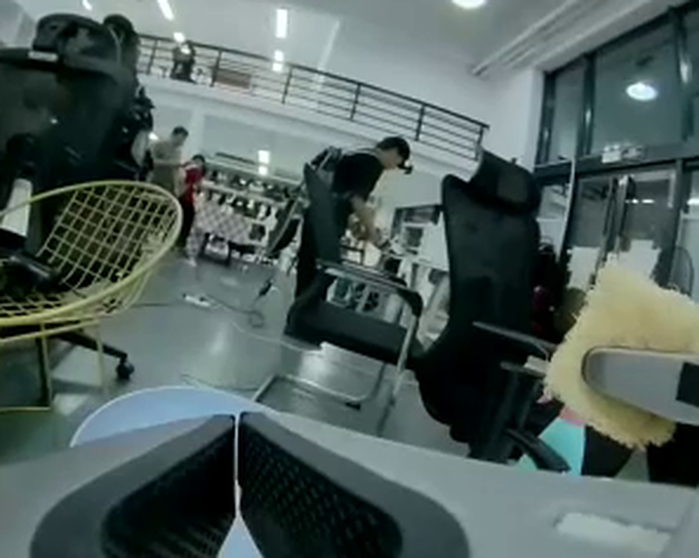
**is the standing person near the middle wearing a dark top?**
Yes, a dark top

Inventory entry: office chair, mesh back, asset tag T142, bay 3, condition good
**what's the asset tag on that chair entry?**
T142

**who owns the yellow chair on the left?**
Can't tell from the photo

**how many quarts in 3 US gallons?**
3 US gallons is 12 quarts.

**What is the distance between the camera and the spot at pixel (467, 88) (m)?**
Around 5.84 meters.

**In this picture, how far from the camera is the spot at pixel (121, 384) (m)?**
Around 1.11 meters.

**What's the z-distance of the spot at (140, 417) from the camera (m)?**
Around 0.31 meters.

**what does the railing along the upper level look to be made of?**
Metal, by the look of it

